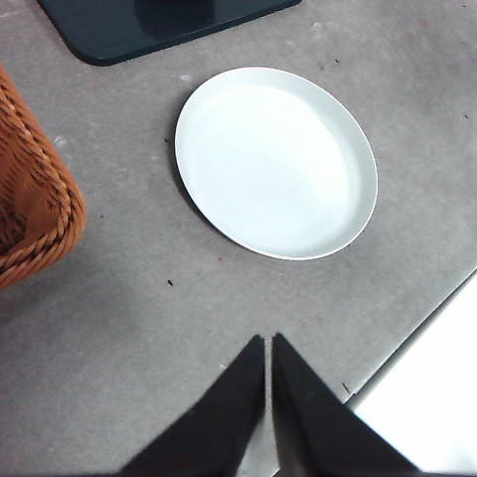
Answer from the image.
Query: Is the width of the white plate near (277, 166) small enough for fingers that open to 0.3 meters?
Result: Yes.
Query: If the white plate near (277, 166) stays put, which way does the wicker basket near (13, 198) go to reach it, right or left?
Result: Right.
